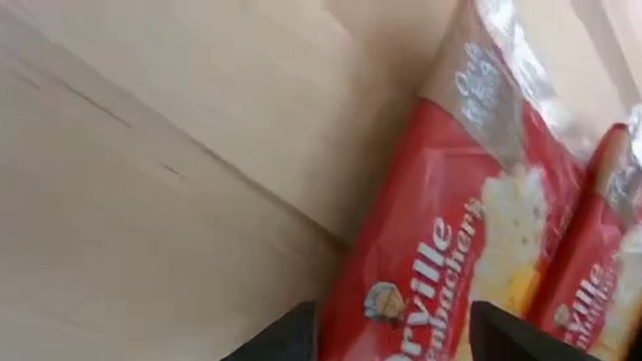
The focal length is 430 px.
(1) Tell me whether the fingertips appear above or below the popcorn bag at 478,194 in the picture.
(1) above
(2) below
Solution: (2) below
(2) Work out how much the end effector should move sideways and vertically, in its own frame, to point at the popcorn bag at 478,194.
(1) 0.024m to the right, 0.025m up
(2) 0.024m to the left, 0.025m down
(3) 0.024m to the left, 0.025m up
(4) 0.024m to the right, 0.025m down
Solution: (1) 0.024m to the right, 0.025m up
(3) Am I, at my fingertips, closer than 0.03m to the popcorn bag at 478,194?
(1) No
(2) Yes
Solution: (1) No
